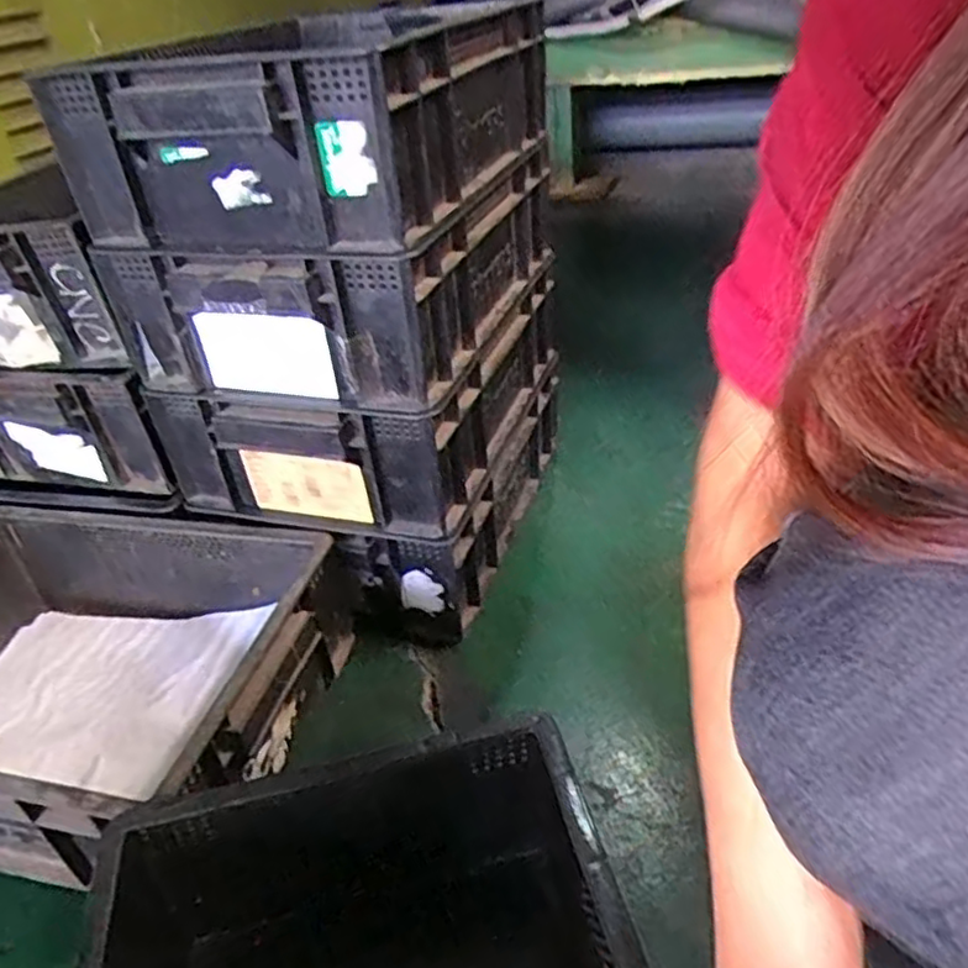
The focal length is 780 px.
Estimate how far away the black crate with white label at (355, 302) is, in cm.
64.2
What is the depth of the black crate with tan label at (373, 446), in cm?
69.9
